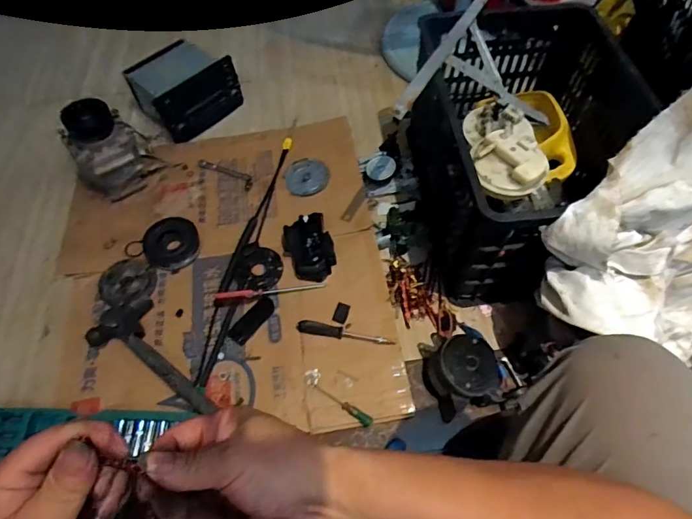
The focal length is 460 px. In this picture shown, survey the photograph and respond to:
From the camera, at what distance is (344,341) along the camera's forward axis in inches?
32.35

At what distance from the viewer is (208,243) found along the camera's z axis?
97.5cm

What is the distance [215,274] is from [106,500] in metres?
0.68

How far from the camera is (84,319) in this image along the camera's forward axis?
894 mm

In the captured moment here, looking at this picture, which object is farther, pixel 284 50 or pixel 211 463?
pixel 284 50

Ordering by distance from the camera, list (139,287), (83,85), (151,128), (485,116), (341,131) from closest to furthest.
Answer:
(485,116)
(139,287)
(341,131)
(151,128)
(83,85)

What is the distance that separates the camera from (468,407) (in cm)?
78.2

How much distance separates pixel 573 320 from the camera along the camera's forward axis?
0.64 m

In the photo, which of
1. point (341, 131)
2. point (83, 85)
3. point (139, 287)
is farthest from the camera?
point (83, 85)

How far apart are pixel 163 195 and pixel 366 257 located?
51.0 centimetres

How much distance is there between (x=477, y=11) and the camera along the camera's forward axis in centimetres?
87.0

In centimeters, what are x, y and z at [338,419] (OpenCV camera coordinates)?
(-1.3, 26.2, 75.3)

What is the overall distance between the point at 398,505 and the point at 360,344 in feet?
1.78

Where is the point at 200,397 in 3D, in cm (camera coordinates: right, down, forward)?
(-24.2, 23.0, 76.8)

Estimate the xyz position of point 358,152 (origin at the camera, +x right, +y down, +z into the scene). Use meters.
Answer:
(0.030, -0.254, 1.097)

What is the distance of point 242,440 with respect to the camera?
28.8cm

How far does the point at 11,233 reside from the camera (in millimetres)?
1008

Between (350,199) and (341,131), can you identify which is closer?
(350,199)

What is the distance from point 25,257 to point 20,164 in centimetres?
34.9

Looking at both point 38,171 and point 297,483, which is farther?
point 38,171

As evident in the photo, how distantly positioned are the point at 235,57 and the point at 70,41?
23.23 inches

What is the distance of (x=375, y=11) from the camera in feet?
4.65

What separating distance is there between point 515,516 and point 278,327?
2.052 feet
